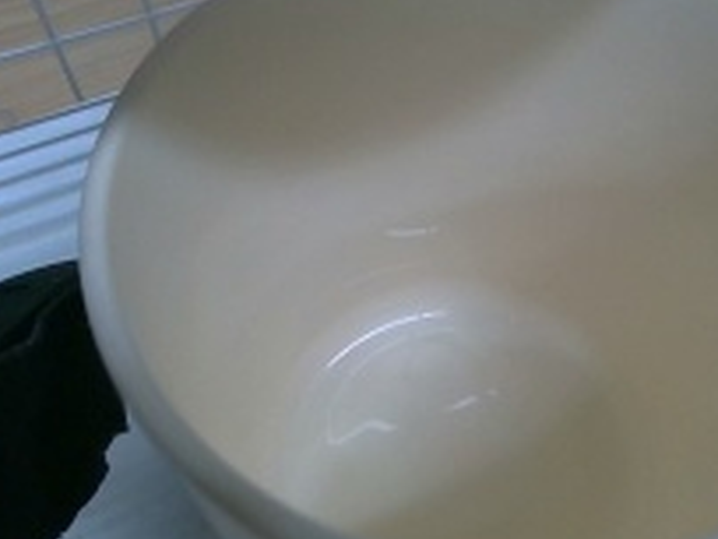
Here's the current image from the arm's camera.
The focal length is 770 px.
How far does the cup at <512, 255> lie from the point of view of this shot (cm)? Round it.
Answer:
~13 centimeters.
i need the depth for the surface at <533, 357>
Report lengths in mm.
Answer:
~134 millimeters.
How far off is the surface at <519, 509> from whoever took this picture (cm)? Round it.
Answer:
~12 centimeters.
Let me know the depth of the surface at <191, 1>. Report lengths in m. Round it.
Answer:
~0.25 meters.
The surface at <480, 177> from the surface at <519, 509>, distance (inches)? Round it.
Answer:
~2 inches.
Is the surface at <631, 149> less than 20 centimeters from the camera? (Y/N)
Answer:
Y.
